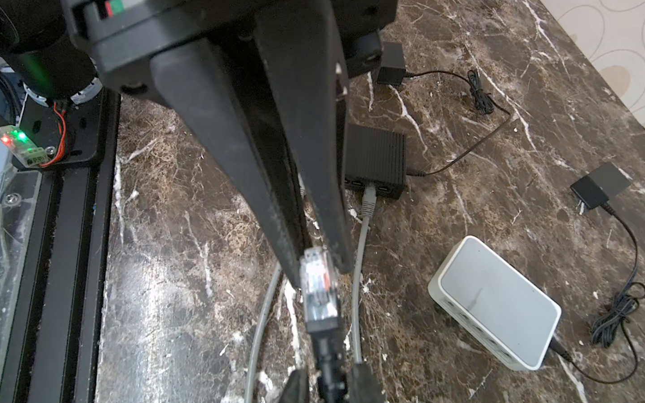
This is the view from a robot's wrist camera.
From the viewpoint of this photo, point (521, 87) is 44.6 cm away.
The vector from the black power adapter at (598, 185) to the black box at (375, 159) has a length of 26.7 cm.
When the switch at (496, 302) and the black boot at (328, 338) are compared by camera distance, the farther is the switch.
The black power adapter at (598, 185) appears at a camera distance of 34.3 cm.
